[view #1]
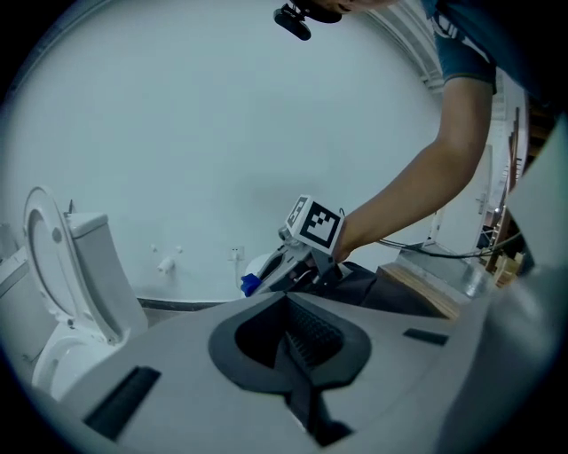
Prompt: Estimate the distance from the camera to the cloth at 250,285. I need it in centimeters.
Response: 21 centimetres

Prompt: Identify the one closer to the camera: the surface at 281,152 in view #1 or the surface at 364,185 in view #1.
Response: The surface at 281,152 in view #1

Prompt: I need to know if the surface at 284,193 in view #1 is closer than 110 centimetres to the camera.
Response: Yep

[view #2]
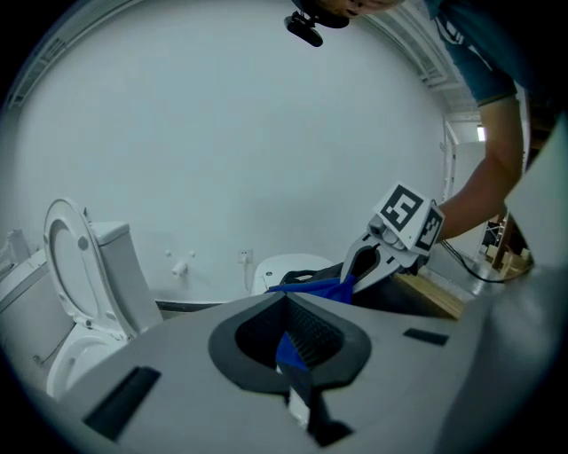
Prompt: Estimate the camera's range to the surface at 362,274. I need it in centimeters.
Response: 20 centimetres

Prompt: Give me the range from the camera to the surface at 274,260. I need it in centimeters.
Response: 56 centimetres

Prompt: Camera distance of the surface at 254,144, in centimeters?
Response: 57 centimetres

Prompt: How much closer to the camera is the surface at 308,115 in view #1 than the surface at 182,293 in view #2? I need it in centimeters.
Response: 15 centimetres

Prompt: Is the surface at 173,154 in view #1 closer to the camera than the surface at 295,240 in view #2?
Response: Yep

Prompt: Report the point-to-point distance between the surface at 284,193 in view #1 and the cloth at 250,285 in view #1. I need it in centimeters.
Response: 51 centimetres

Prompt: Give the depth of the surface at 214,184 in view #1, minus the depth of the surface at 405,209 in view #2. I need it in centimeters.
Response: 39 centimetres

